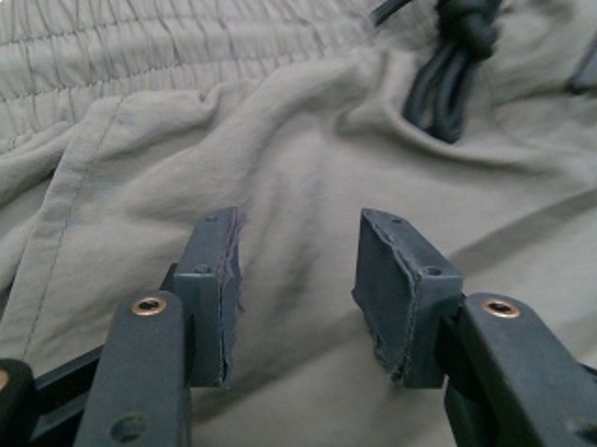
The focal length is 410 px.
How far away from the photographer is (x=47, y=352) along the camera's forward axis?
9.1cm

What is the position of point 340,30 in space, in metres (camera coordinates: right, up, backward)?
(0.017, 0.082, -0.173)

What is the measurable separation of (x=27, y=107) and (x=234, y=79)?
0.07 metres

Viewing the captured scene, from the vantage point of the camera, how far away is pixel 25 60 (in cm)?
12.8

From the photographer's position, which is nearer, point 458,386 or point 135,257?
point 458,386

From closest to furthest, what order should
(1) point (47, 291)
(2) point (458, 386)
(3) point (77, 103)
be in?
(2) point (458, 386) → (1) point (47, 291) → (3) point (77, 103)

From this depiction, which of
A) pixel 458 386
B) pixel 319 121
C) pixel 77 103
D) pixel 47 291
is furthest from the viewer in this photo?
pixel 319 121

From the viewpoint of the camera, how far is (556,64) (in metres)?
0.18

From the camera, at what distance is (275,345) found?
0.341ft

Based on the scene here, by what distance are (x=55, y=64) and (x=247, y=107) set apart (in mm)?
67

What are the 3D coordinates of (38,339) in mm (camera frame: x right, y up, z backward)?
(-62, -28, -91)

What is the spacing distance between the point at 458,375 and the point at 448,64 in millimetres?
136

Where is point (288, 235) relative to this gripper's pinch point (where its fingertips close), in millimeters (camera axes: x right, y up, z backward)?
(-3, 4, -9)

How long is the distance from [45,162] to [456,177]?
0.472 ft

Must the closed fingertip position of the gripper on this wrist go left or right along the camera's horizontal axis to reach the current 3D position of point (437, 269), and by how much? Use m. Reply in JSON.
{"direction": "right", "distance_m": 0.026}

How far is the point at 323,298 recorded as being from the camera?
0.11 m

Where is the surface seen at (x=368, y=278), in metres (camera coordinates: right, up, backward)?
(0.017, -0.013, -0.099)

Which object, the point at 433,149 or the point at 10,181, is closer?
the point at 10,181

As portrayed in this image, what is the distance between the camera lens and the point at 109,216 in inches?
4.45

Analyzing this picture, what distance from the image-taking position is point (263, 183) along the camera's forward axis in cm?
13.3

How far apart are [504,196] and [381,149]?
0.163ft

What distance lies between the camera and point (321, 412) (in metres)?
0.10

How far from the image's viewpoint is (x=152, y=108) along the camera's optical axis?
0.13 meters

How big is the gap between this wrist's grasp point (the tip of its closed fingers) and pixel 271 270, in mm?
10

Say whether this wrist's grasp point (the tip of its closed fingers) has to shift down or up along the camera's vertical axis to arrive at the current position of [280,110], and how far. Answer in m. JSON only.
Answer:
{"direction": "up", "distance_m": 0.047}

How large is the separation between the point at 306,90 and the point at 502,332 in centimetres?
11.0

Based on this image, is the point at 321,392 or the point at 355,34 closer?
the point at 321,392
